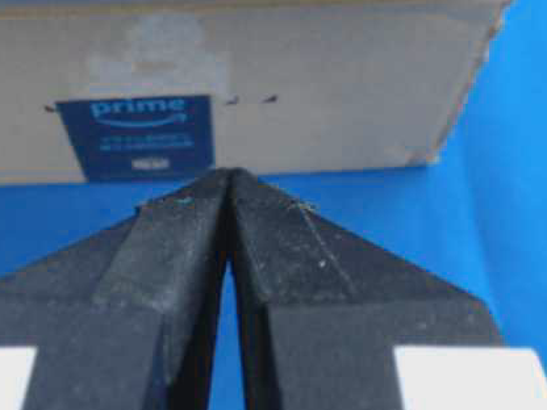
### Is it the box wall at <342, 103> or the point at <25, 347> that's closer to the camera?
It looks like the point at <25, 347> is nearer.

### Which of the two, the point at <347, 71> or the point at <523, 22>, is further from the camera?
It's the point at <523, 22>.

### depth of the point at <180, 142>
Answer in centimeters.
Approximately 27.5 centimetres.

